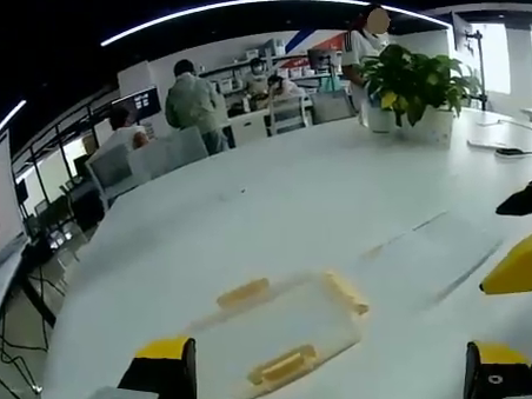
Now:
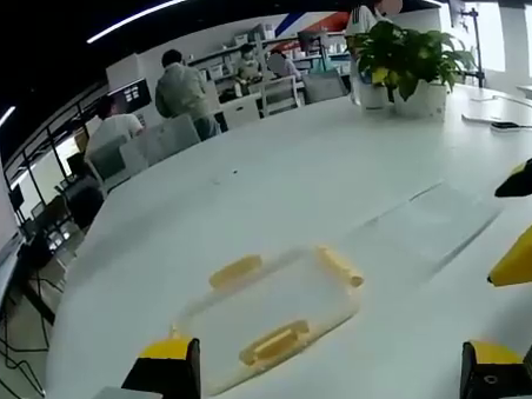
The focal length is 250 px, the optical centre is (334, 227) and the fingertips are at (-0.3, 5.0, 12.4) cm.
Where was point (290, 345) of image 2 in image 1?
[296, 368]
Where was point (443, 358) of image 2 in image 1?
[443, 377]
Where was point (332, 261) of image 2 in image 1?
[338, 288]
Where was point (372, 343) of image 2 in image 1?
[375, 368]
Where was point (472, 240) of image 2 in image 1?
[474, 270]
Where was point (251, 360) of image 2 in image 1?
[258, 381]
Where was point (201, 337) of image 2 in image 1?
[201, 344]
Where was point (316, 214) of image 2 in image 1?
[322, 240]
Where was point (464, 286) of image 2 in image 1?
[464, 315]
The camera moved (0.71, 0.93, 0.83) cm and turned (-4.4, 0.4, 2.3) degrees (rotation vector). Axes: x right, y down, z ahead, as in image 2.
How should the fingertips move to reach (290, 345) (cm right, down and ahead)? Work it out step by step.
In image 1: (296, 368)
Lens distortion: large, but it mostly cancels out here
Without the rotation = (296, 368) rotated by (4.4, -0.4, -2.3) degrees = (301, 345)
Disparity in x = 301 − 290 = 11 px
Pixels from centre = 301 − 334 = -33 px
Depth = (focal length × move right − pixels from centre × move ahead) ÷ disparity = (250 × 0.71 − (-33) × 0.83) ÷ 11 = (177.5 − (-27.39)) ÷ 11 = 204.89 ÷ 11 = 18.6 cm
Right of the camera ≈ -3.6 cm
Down from the camera ≈ 9.7 cm
Offset = (right, down, depth) − fingertips = (-3.6, 9.7, 18.6) − (-0.3, 5.0, 12.4) = (-3.3, 4.7, 6.2) cm
Between the fingers? no
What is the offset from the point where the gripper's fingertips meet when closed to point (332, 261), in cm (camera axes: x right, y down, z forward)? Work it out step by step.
In image 1: (338, 288)
Lens distortion: small
Without the rotation = (338, 288) rotated by (4.4, -0.4, -2.3) degrees = (338, 268)
Disparity in y = 268 − 261 = 7 px, too small to triangulate
Estimated depth ≈ 25.1 cm
Right of the camera = (x − centre x) × depth ÷ focal length = (332 − 334) × 25.1 ÷ 250 = -0.2 cm
Down from the camera = (y − centre y) × depth ÷ focal length = (261 − 227) × 25.1 ÷ 250 = 3.4 cm
Offset = (right, down, depth) − fingertips = (-0.2, 3.4, 25.1) − (-0.3, 5.0, 12.4) = (0.1, -1.6, 12.7) cm
Between the fingers? no
